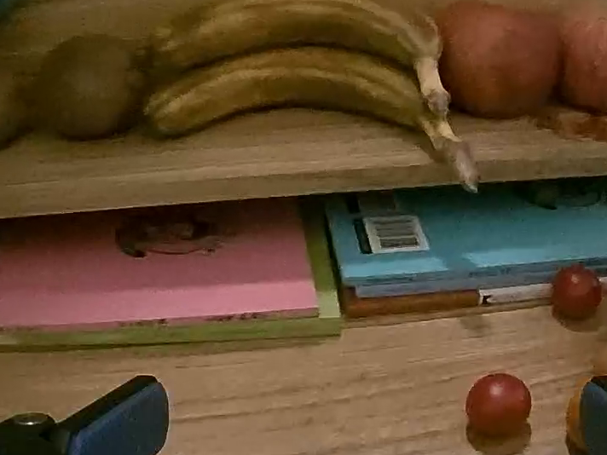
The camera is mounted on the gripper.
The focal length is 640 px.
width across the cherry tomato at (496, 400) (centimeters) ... 2.5
